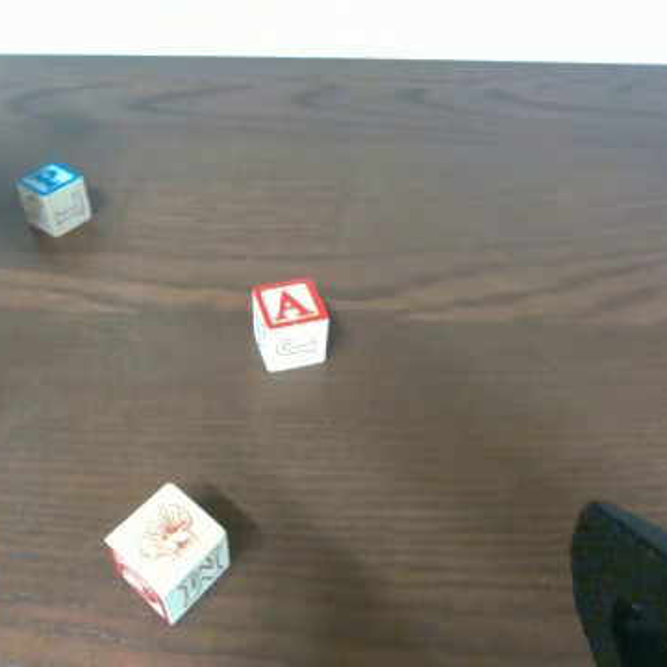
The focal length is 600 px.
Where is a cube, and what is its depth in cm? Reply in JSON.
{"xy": [50, 191], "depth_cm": 35.1}
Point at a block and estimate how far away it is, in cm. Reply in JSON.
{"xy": [171, 554], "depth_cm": 20.1}
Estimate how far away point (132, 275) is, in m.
0.344
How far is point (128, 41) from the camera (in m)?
0.566
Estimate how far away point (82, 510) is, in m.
0.244
